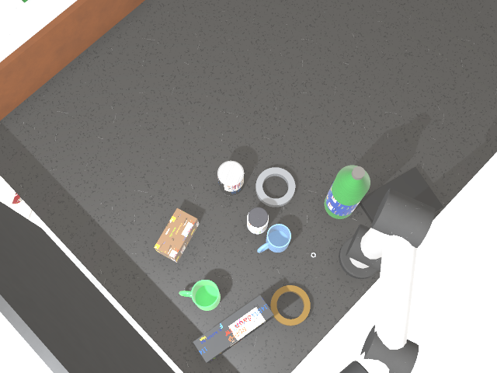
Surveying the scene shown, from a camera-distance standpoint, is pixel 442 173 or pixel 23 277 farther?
pixel 442 173

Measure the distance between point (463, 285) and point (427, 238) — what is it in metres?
0.252

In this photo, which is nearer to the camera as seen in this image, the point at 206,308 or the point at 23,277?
the point at 23,277

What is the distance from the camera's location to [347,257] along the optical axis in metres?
1.664

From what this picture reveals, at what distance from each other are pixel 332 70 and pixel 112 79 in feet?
2.253

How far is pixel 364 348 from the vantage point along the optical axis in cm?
134.5

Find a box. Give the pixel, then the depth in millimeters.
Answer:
[176, 235], 1641 millimeters

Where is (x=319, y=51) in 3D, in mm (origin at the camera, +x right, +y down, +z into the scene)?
(224, -425, 1882)

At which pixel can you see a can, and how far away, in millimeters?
(231, 178), 1648 millimeters

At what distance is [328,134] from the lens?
180.4 centimetres

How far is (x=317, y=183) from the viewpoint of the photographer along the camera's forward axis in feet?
5.778

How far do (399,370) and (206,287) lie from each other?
59.9 cm

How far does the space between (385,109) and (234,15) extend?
56.8 cm

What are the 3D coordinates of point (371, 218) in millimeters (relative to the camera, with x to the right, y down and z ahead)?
(353, 92, 1709)

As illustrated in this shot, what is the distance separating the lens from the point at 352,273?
165.3 centimetres

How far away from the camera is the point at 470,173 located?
177.2 centimetres

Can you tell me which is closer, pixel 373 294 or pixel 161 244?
pixel 161 244

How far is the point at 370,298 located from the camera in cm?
257.7

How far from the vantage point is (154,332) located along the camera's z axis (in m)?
1.638
